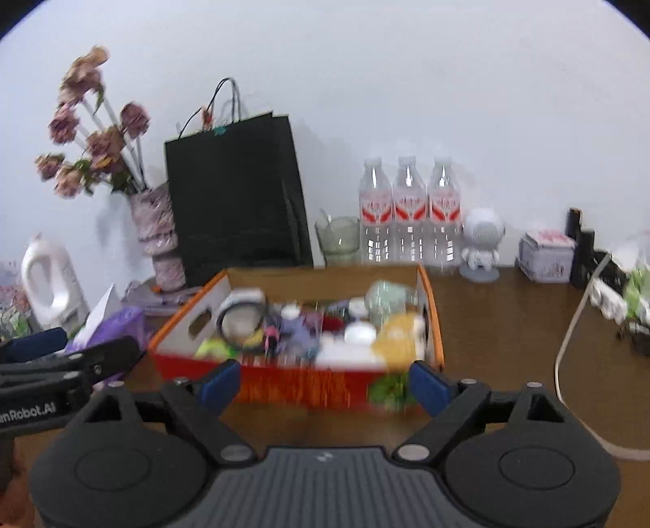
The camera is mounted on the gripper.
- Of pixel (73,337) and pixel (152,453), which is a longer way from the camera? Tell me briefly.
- Pixel (73,337), I'd say.
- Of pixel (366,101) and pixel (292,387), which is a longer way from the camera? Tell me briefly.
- Pixel (366,101), I'd say.
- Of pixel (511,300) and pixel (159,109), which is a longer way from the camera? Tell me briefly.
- Pixel (159,109), I'd say.
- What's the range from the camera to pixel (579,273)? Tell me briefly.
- Looks like 425 mm.
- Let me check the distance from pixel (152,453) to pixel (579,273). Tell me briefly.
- About 645 mm apart.
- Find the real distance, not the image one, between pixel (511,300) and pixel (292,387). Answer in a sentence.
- The distance is about 384 mm.
